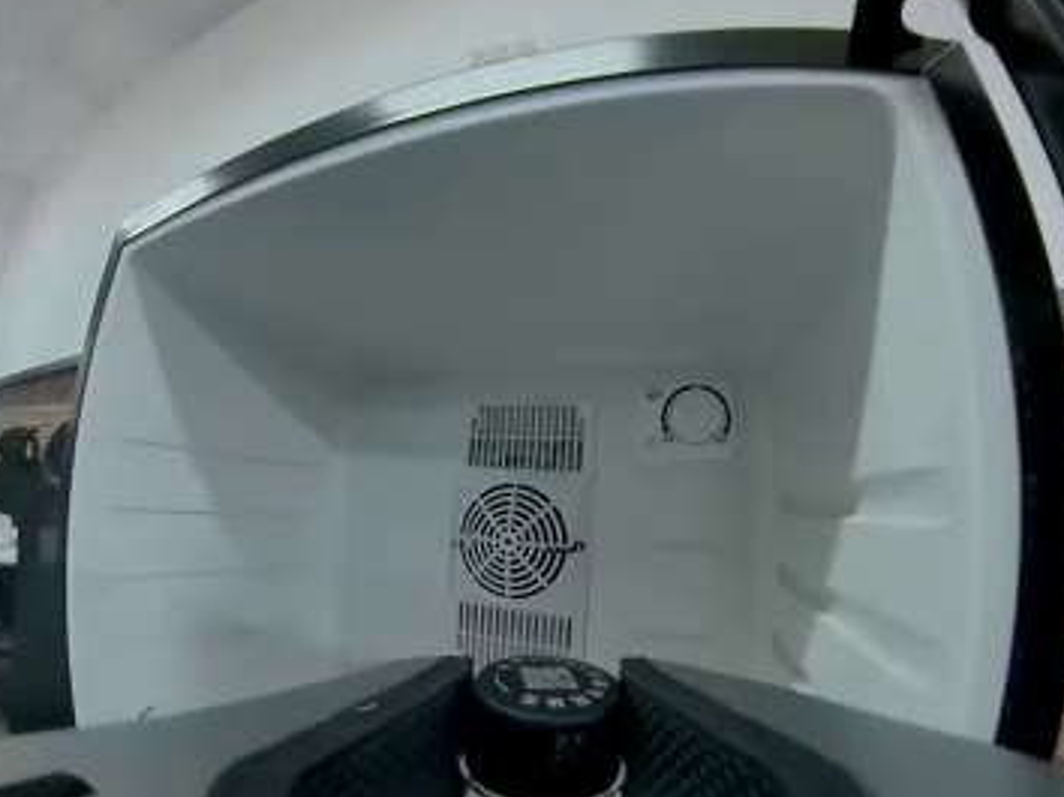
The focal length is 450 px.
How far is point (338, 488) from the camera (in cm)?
37.0
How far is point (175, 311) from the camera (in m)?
0.23
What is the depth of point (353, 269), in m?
0.21
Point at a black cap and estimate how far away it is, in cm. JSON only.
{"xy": [545, 717], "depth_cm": 8.4}
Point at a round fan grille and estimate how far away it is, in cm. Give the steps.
Position in the image: (512, 539)
Edge pixels: (473, 500), (554, 581)
Span in pixels = √((554 - 473)² + (581 - 500)²) = 115 px
Physical span ≈ 8.2 cm
Distance from the camera = focal length × physical span / span in pixels = 450 × 8.2 / 115 = 32.1 cm
